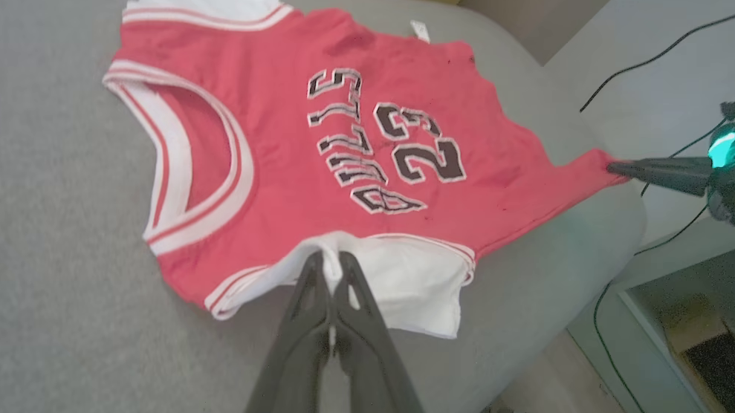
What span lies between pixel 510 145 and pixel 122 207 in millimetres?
386

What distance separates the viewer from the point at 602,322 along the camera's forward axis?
863 mm

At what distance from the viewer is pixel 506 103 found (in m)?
0.52

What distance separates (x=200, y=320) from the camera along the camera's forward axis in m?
0.20

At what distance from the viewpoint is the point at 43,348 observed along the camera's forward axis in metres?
0.15

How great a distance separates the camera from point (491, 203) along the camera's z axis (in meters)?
0.35

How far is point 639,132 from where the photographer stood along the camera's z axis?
3.026 ft

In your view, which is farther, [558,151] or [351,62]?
[558,151]

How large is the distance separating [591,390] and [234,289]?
38.94 inches

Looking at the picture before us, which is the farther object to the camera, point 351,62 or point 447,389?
point 351,62

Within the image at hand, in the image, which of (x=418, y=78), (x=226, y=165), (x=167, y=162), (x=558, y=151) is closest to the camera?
(x=167, y=162)

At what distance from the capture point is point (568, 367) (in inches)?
34.44

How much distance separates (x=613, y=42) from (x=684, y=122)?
0.785ft

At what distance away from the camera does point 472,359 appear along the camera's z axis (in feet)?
0.98

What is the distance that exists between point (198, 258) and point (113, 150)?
3.73 inches

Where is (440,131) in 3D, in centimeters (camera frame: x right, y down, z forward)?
(7.4, -7.7, 38.7)

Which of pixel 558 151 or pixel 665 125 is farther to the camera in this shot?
pixel 665 125

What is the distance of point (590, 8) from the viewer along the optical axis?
86.3cm

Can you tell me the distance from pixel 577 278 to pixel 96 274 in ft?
1.51

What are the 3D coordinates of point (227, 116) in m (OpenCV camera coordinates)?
(-0.104, -0.067, 0.265)

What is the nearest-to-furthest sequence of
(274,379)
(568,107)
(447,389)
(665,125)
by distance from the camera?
(274,379)
(447,389)
(568,107)
(665,125)

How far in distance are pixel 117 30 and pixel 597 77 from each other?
40.52 inches

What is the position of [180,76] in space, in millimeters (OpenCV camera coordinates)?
(-140, -98, 266)
